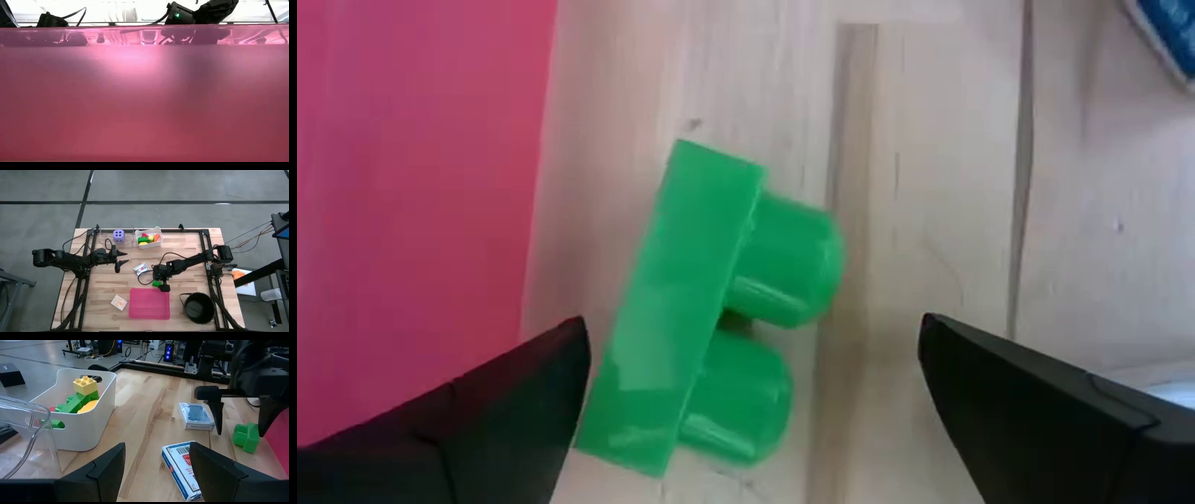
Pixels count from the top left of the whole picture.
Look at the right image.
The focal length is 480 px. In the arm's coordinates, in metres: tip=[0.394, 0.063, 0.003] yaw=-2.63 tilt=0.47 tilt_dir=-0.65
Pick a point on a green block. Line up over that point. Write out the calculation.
Green block: at (678, 340)
Where the gripper would land: (767, 347)
Gap right in the image ≈ -0.013 m
Gap up in the image ≈ 0.003 m
Image right, in the arm's axes = (cos(yaw), sin(yaw)) = (cos(-2.63), sin(-2.63)) = (-0.872, -0.490)
Image up, in the arm's axes = (-sin(yaw), cos(yaw)) = (0.490, -0.872)
Move = gap right · image right + gap up · image up = -0.013 · (-0.872, -0.490) + 0.003 · (0.490, -0.872) = (0.013, 0.004) m
New position = tip + move = (0.394, 0.063) + (0.013, 0.004) = (0.407, 0.067) m
Distance to move = √(0.013² + 0.004²) = 0.014 m
Already lined up (within 0.02 m)? 0.014 < 0.02, so yes
